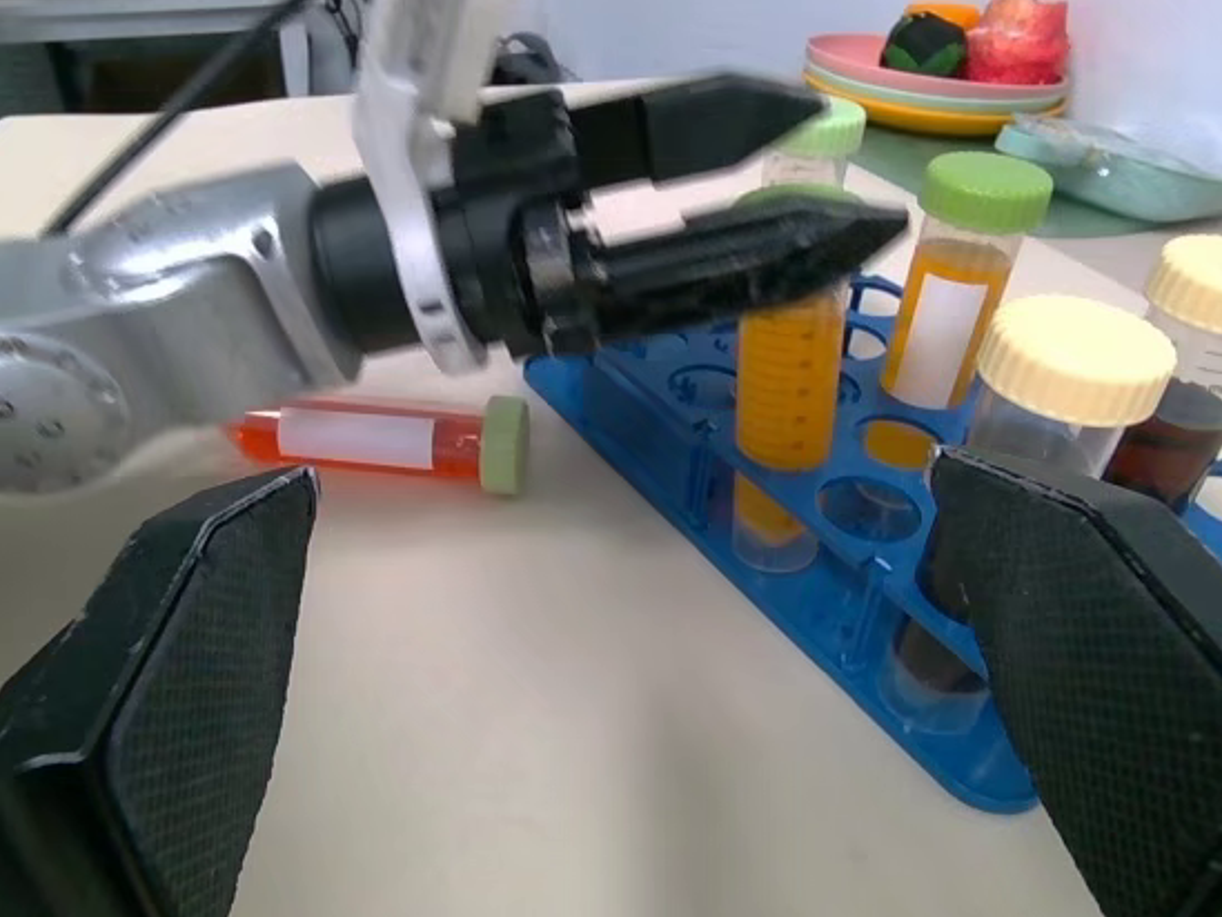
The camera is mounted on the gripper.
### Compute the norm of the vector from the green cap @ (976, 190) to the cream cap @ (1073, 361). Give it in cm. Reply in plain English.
About 9.4 centimeters apart.

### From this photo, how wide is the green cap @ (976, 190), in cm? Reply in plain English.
About 3.6 centimeters, judging by the image.

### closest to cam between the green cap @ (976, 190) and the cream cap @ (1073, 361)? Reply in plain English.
The cream cap is nearer the lens.

